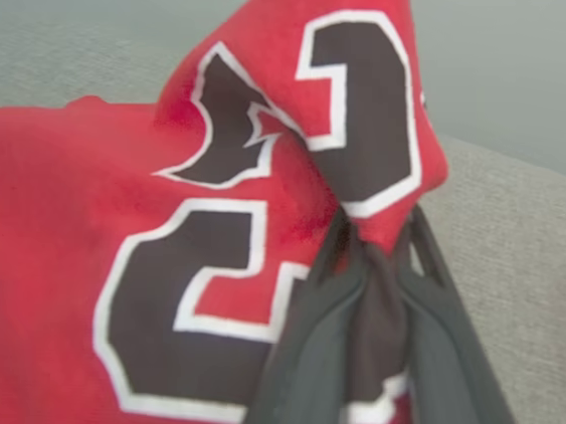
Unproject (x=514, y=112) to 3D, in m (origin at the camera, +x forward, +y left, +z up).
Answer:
(0.542, -0.272, 0.119)

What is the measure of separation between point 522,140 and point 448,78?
0.399 ft

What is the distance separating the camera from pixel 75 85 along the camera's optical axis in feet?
0.90

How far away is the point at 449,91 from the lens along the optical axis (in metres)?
0.56

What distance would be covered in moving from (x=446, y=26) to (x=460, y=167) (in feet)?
1.01

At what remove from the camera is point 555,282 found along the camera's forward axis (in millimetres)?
209

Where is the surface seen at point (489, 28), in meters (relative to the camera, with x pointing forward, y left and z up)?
(0.486, -0.217, 0.196)

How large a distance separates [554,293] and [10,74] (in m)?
0.28

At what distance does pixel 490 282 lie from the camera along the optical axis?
0.674ft

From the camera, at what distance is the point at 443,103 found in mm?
577

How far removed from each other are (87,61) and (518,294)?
25.5cm

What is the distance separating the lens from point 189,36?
0.64 m

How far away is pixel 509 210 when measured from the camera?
9.40 inches

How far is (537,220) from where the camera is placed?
9.29 inches

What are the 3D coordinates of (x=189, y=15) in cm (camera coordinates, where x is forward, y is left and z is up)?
(62.2, 11.1, 23.9)

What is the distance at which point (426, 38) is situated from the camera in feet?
1.72
